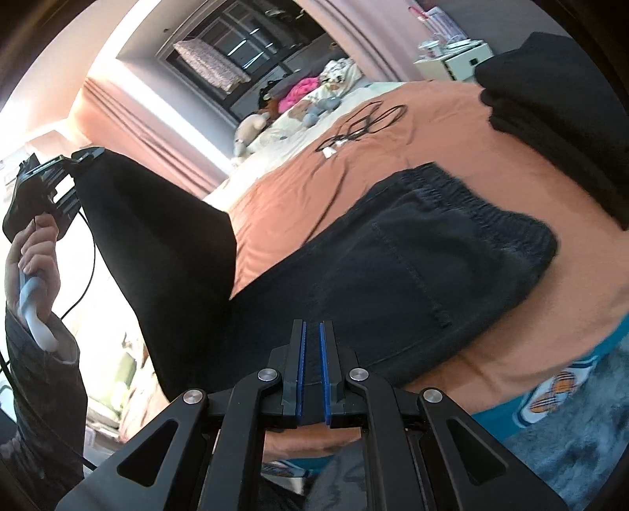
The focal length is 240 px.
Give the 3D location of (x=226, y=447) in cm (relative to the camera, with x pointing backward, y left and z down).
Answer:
(-4.8, 2.1, 4.5)

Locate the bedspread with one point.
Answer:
[393, 165]

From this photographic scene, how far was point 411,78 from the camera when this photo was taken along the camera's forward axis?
115.4 centimetres

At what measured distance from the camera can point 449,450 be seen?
0.144 feet

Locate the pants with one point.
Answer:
[413, 275]

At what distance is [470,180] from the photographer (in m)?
0.239

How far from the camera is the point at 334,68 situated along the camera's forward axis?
1168 millimetres

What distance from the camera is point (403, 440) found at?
0.162 ft

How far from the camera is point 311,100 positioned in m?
1.171

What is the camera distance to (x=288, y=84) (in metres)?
1.274

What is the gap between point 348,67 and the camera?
1.141 metres
